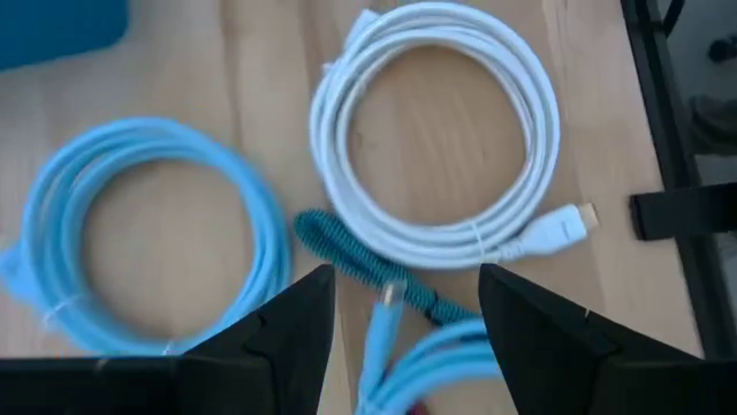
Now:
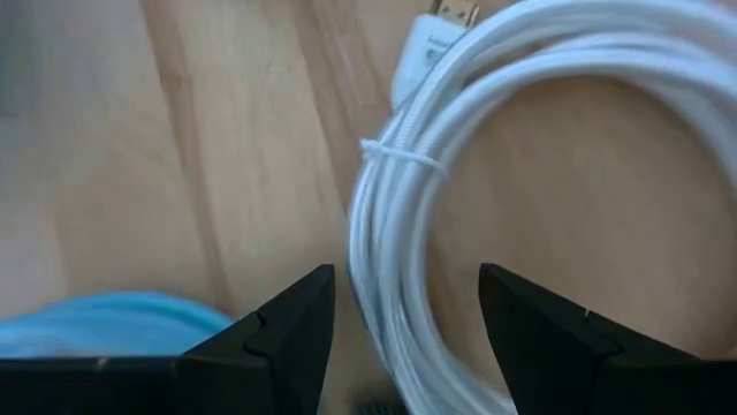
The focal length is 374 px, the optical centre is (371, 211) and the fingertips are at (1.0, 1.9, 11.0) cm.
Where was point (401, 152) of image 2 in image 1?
[341, 69]
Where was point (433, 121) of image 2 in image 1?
[359, 55]
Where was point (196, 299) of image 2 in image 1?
[223, 142]
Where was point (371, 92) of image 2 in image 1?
[333, 44]
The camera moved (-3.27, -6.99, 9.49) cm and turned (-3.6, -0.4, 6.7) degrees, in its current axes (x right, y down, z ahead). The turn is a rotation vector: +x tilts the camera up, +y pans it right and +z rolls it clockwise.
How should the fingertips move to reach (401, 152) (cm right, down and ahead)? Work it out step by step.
Same point in image 1: (341, 69)
Lens distortion: small
Without the rotation = (341, 69) rotated by (3.6, 0.4, -6.7) degrees = (325, 46)
Shift in y = 46 - 152 = -106 px
Pixels from centre = 46 - 211 = -165 px
Depth = (focal length * move down - pixels from centre * move ahead) / shift = (374 * (-6.99) - (-165) * 9.49) / (-106) = (-2614.26 - (-1565.85)) / (-106) = -1048.41 / (-106) = 9.9 cm
Right of the camera = (x - centre x) * depth / focal length = (401 - 371) * 9.9 / 374 = 0.8 cm
Down from the camera = (y - centre y) * depth / focal length = (152 - 211) * 9.9 / 374 = -1.6 cm
Offset = (right, down, depth) - fingertips = (0.8, -1.6, 9.9) - (1.0, 1.9, 11.0) = (-0.2, -3.5, -1.1) cm
If I closed now, would that point be between the fingertips? no
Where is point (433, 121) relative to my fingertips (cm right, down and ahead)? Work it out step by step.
Same point in image 1: (359, 55)
Lens distortion: small
Without the rotation = (359, 55) rotated by (3.6, 0.4, -6.7) degrees = (341, 29)
Shift in x = 341 - 433 = -92 px
Pixels from centre = 341 - 371 = -30 px
Depth = (focal length * move right - pixels from centre * move ahead) / shift = (374 * (-3.27) - (-30) * 9.49) / (-92) = (-1222.98 - (-284.7)) / (-92) = -938.28 / (-92) = 10.2 cm
Right of the camera = (x - centre x) * depth / focal length = (433 - 371) * 10.2 / 374 = 1.7 cm
Down from the camera = (y - centre y) * depth / focal length = (121 - 211) * 10.2 / 374 = -2.5 cm
Offset = (right, down, depth) - fingertips = (1.7, -2.5, 10.2) - (1.0, 1.9, 11.0) = (0.7, -4.4, -0.8) cm
If I closed now, would that point be between the fingertips? no
